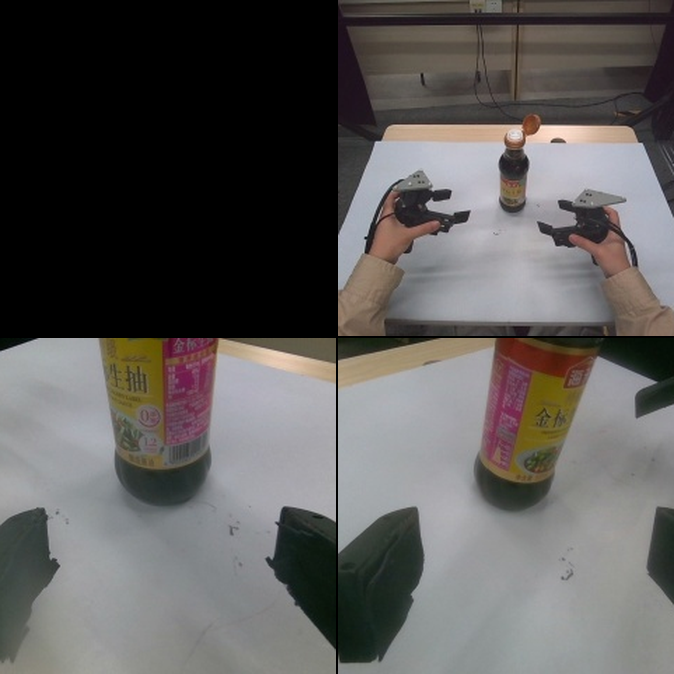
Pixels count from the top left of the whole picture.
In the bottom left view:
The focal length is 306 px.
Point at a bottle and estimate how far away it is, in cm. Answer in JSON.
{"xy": [160, 422], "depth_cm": 15.8}
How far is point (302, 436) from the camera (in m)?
0.25
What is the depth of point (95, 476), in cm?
24.0
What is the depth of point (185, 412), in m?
0.16
